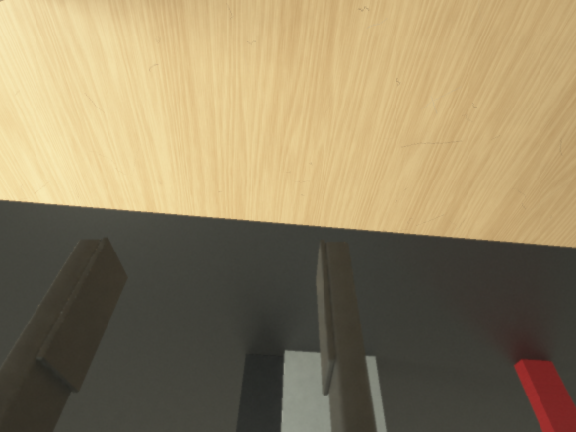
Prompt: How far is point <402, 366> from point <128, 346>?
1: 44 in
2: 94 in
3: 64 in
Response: 3: 64 in

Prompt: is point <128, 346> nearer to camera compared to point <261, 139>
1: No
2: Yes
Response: 1: No

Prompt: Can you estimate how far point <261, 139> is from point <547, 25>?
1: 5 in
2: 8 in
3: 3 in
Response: 2: 8 in

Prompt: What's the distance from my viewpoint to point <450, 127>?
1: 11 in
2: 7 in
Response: 1: 11 in

